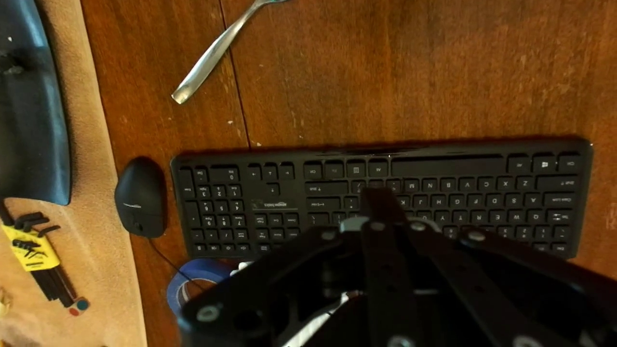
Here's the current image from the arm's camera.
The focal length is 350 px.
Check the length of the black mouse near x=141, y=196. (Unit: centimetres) around 10.3 centimetres
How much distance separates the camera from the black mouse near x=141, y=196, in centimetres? around 42.0 centimetres
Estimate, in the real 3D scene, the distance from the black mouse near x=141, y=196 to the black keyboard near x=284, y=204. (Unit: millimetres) around 170 millimetres
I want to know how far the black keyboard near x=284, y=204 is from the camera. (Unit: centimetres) around 41.3 centimetres
